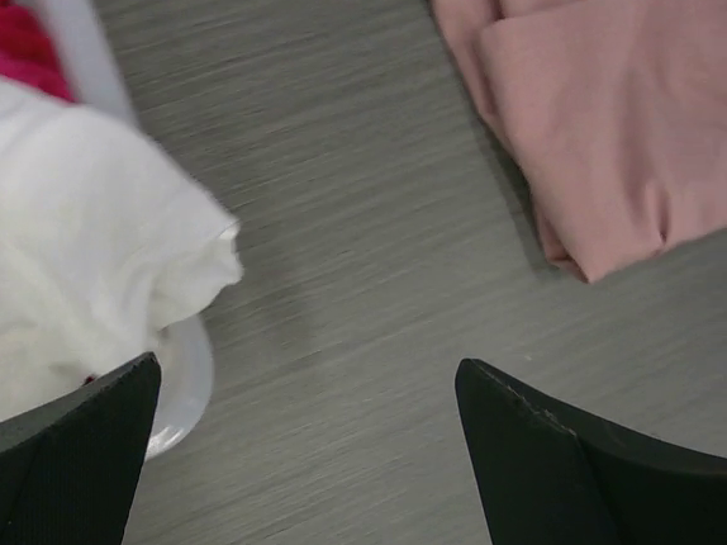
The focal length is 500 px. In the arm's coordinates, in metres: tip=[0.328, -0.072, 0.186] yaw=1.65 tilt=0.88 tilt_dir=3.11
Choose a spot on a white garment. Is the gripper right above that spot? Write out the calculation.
White garment: pixel (70, 242)
Spot straight below the gripper: (280, 329)
Gap right in the image: about -0.085 m
Gap up in the image: about 0.042 m
Image right, in the arm's axes = (cos(yaw), sin(yaw)) = (cos(1.65), sin(1.65)) = (-0.079, 0.997)
Image up, in the arm's axes = (-sin(yaw), cos(yaw)) = (-0.997, -0.079)
Move = gap right * image right + gap up * image up = -0.085 * (-0.079, 0.997) + 0.042 * (-0.997, -0.079) = (-0.035, -0.088) m
Goal = tip + move = (0.328, -0.072) + (-0.035, -0.088) = (0.293, -0.160) m
Length of the move = sqrt((-0.035)^2 + (-0.088)^2) = 0.095 m
Lined up (within 0.02 m)? 0.095 >= 0.02, so no
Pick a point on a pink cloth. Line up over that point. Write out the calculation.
Pink cloth: pixel (602, 90)
Spot straight below the gripper: (280, 329)
Gap right in the image: about 0.214 m
Gap up in the image: about 0.159 m
Image right, in the arm's axes = (cos(yaw), sin(yaw)) = (cos(1.65), sin(1.65)) = (-0.079, 0.997)
Image up, in the arm's axes = (-sin(yaw), cos(yaw)) = (-0.997, -0.079)
Move = gap right * image right + gap up * image up = 0.214 * (-0.079, 0.997) + 0.159 * (-0.997, -0.079) = (-0.175, 0.201) m
Goal = tip + move = (0.328, -0.072) + (-0.175, 0.201) = (0.153, 0.129) m
Length of the move = sqrt((-0.175)^2 + 0.201^2) = 0.267 m
Lined up before the move (within 0.02 m)? 0.267 >= 0.02, so no
